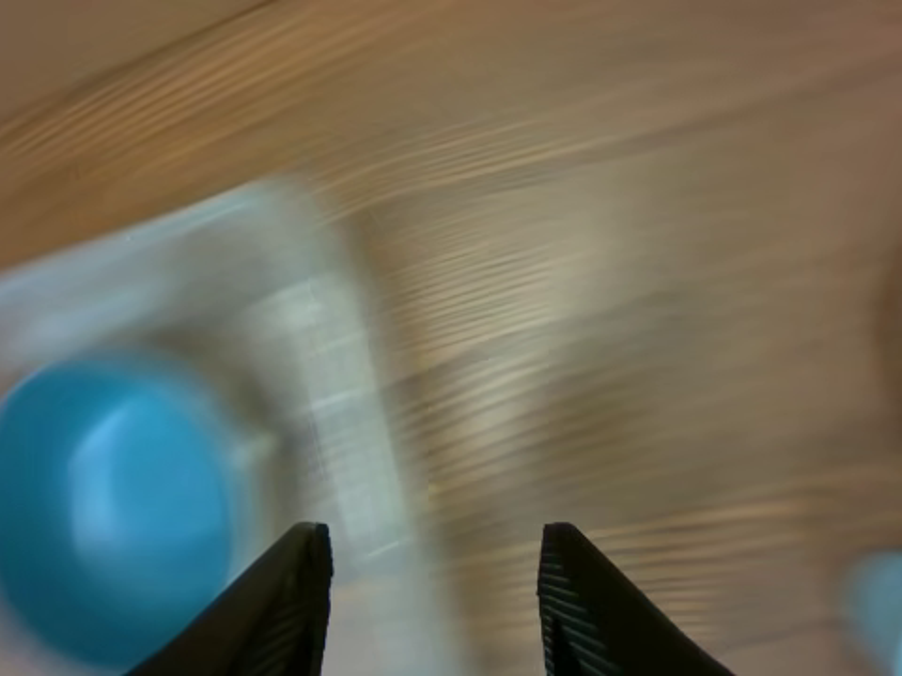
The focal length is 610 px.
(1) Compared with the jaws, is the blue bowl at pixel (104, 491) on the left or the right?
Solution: left
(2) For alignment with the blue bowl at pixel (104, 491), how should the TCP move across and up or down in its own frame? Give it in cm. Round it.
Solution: 21 to the left, 18 down
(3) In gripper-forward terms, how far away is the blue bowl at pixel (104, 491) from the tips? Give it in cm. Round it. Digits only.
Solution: 24
